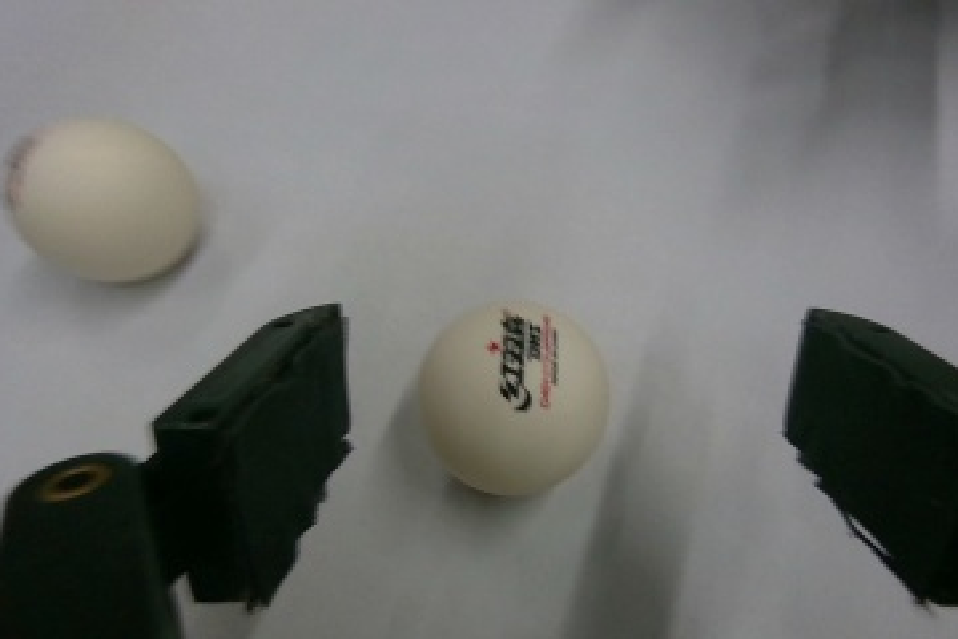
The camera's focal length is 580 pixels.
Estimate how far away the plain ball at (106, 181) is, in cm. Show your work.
Actual size ≈ 3.8 cm
Edges: (97, 281), (112, 122)
Size in the image = √((112 - 97)² + (281 - 122)²) = 160 px
Depth = focal length · actual size / size in the image = 580 · 3.8 / 160 = 13.8 cm
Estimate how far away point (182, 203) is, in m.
0.145
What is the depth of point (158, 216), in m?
0.139
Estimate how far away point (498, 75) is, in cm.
20.4
